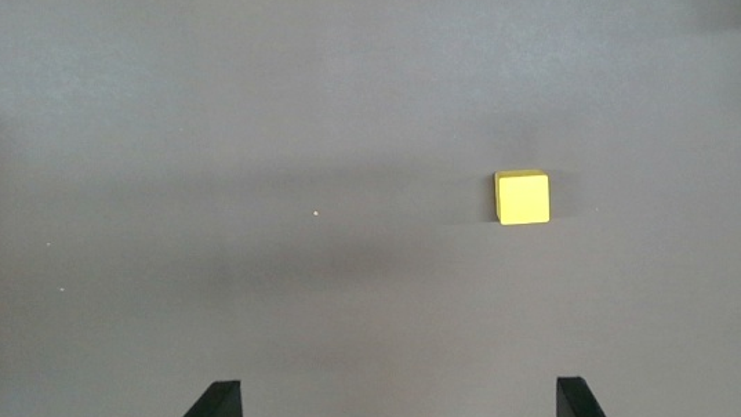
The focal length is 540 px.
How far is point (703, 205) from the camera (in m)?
0.59
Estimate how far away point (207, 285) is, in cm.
61.5
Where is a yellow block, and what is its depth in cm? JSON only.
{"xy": [522, 191], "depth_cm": 54.3}
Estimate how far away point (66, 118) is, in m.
0.58
